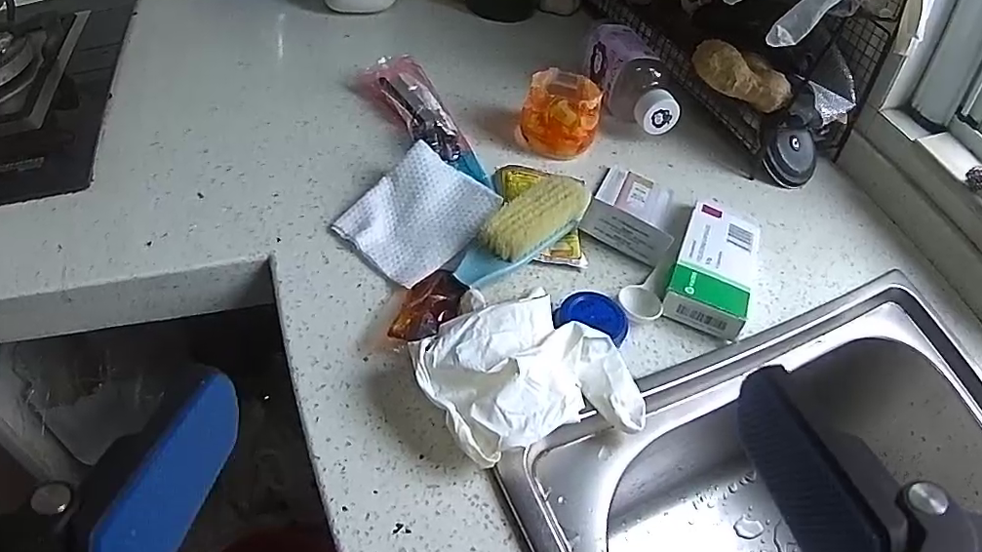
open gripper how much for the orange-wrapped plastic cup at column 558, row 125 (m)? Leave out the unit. 0.064
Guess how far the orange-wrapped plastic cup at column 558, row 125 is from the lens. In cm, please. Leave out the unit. 47.5
